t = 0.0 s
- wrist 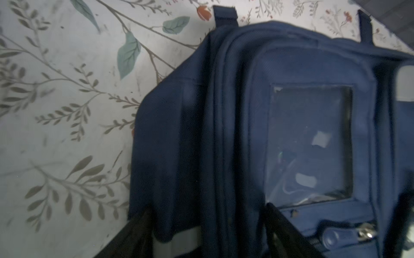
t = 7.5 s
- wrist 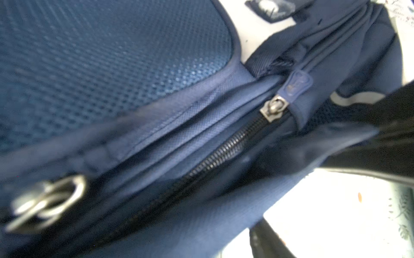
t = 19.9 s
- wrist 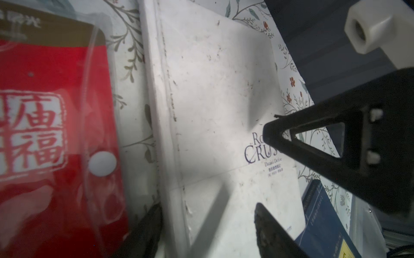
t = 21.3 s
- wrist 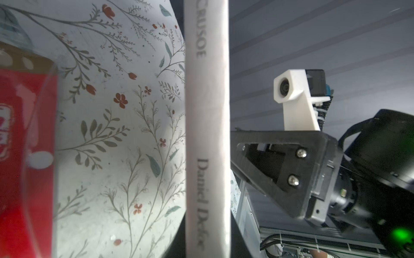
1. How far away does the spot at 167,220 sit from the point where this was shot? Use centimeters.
21.1
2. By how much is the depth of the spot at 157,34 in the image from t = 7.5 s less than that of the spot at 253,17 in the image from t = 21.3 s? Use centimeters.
24.9
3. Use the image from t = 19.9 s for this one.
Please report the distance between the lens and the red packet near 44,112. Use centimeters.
6.9
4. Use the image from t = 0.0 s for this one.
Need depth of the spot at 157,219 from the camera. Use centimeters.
8.3
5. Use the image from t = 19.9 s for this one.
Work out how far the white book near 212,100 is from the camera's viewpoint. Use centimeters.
11.9
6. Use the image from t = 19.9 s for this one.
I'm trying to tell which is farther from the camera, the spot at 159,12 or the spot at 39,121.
spot at 159,12
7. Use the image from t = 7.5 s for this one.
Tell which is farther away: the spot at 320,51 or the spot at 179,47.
spot at 320,51
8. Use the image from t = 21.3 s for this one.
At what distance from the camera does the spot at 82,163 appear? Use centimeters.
13.7
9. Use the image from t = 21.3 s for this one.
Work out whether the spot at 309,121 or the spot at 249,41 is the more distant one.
spot at 249,41
